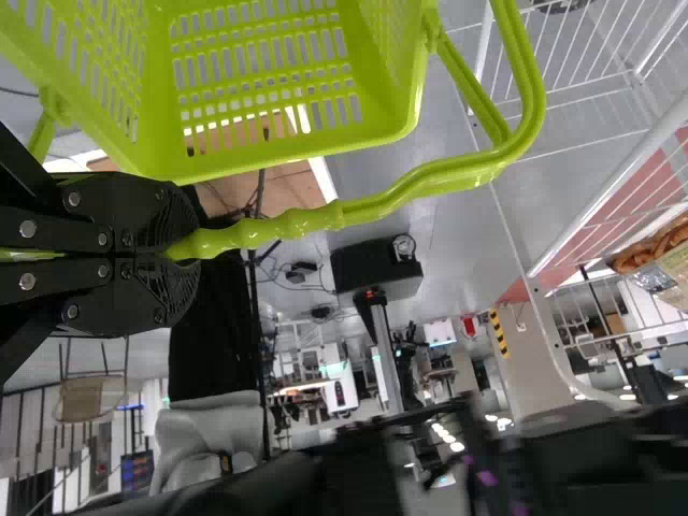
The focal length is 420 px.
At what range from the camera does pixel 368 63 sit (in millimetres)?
375

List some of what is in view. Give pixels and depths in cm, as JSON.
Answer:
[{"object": "green basket", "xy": [258, 160], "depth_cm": 37.1}]

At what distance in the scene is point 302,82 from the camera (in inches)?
15.58

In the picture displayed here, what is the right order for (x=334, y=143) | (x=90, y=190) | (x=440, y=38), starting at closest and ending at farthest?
(x=90, y=190) < (x=440, y=38) < (x=334, y=143)

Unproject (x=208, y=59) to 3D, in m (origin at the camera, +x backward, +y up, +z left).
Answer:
(-0.395, 0.183, 0.127)

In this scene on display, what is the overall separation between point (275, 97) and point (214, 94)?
57 millimetres

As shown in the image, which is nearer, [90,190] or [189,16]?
[90,190]

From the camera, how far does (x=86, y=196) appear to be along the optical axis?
0.151 m

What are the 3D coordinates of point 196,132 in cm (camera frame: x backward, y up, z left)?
(-38.8, 11.2, 13.6)

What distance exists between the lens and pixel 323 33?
40.0 cm

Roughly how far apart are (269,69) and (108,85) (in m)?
0.147

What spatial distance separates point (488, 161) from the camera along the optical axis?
0.206 meters

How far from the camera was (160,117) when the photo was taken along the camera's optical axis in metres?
0.369

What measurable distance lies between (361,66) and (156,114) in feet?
0.612

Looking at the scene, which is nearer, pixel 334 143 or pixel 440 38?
pixel 440 38

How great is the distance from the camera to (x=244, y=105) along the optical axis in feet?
1.298

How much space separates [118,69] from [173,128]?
7.1 cm

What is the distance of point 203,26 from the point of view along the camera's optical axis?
39.7cm
